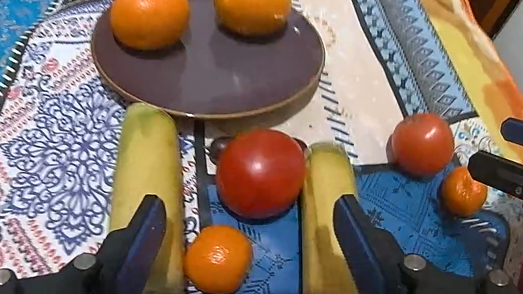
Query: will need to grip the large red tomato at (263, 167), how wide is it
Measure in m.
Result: I'd estimate 0.046 meters.
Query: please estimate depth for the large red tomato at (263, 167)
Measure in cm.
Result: 15.3 centimeters or so.
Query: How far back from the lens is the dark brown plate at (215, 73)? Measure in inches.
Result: Looks like 9.4 inches.
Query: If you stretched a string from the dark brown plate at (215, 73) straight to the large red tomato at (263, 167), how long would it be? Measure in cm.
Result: ~10.9 centimeters
